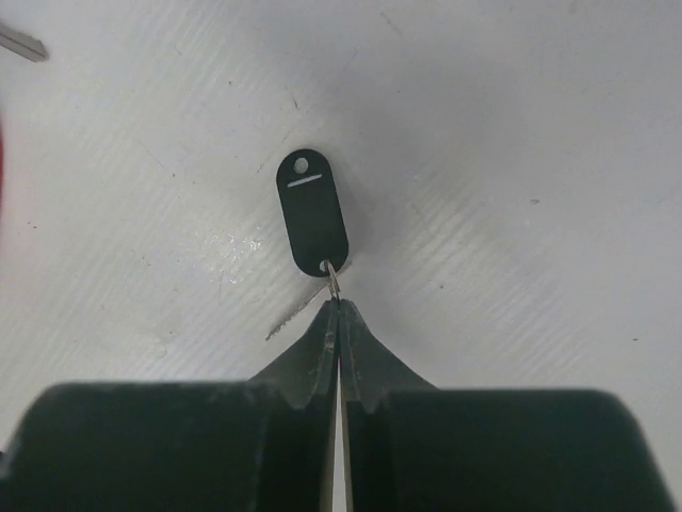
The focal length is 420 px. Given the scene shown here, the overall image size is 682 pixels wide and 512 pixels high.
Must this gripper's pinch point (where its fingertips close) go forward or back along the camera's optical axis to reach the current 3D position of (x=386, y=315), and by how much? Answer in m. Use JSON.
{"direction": "forward", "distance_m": 0.031}

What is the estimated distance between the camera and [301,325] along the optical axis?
0.183 m

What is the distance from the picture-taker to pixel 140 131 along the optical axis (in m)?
0.163

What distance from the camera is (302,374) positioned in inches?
3.25

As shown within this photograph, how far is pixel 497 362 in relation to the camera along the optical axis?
0.184m

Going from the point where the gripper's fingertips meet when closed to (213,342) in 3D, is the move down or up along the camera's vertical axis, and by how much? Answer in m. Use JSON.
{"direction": "down", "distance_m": 0.019}

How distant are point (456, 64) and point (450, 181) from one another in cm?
4.3

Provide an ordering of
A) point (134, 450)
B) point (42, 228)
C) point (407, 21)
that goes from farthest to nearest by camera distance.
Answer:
point (42, 228) → point (407, 21) → point (134, 450)

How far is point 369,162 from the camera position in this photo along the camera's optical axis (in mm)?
163

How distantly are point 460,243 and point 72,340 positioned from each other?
179 mm

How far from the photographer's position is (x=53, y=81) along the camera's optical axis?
159mm

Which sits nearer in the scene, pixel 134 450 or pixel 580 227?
pixel 134 450

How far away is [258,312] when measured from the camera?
182 millimetres

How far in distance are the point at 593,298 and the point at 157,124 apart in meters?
0.192

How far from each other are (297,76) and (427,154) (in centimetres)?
5.7

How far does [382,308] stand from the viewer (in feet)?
0.589

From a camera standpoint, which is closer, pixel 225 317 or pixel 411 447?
pixel 411 447

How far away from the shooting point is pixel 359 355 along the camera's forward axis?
0.305 feet

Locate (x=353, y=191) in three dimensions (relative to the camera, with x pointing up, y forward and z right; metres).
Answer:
(0.028, 0.166, 0.004)

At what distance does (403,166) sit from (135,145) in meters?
0.107

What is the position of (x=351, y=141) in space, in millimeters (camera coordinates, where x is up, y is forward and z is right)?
(47, 161, 3)

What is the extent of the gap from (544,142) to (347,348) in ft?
0.385

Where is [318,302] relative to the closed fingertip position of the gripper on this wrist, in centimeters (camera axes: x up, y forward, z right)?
(0.0, 3.0, -0.9)

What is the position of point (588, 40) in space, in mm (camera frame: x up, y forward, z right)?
(80, 148, 89)

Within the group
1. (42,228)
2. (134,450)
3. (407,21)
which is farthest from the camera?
(42,228)

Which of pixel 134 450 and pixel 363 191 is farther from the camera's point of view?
pixel 363 191

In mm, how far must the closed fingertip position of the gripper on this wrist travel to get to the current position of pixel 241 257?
53
